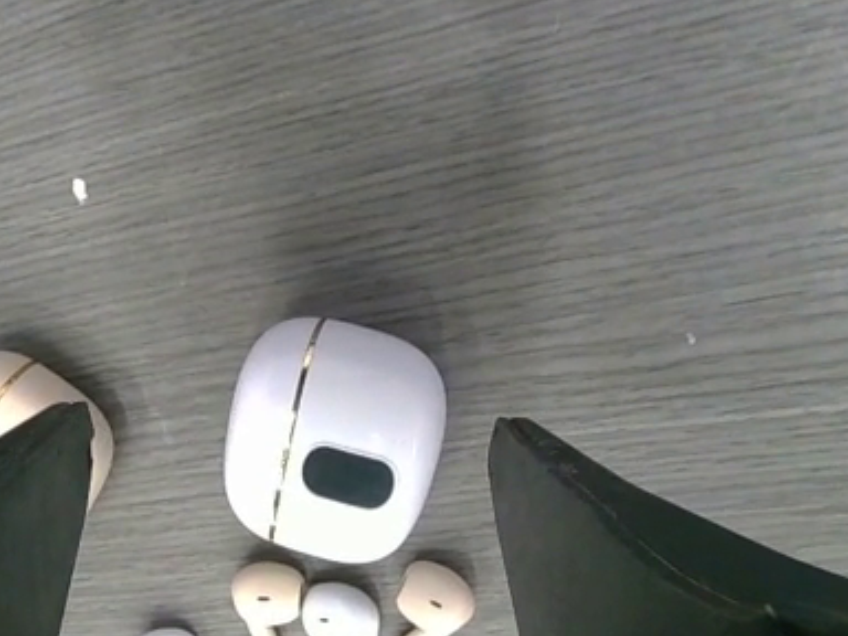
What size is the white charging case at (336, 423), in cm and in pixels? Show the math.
True span: about 5.2 cm
Edges: (304, 553), (361, 326)
Apparent span = sqrt((361 - 304)^2 + (553 - 326)^2) = 234 px
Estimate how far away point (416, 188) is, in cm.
17.5
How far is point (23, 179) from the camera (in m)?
0.20
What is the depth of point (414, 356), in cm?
17.6
